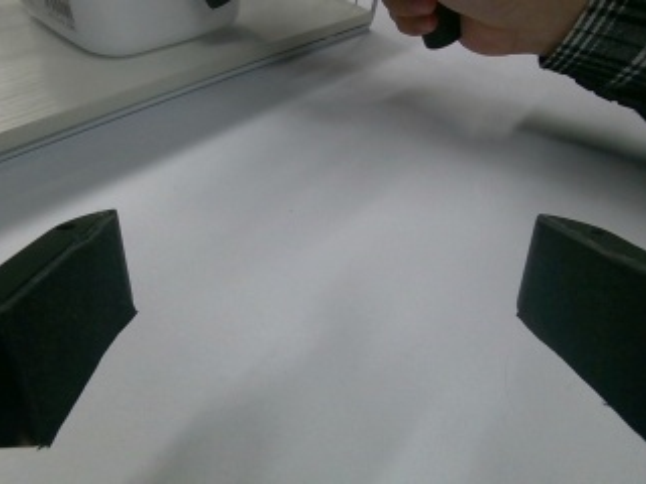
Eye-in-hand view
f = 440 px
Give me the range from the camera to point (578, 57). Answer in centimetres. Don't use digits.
Twenty-four centimetres.
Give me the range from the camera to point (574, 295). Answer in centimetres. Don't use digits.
Nine centimetres.
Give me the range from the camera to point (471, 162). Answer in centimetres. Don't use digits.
Twenty-seven centimetres.
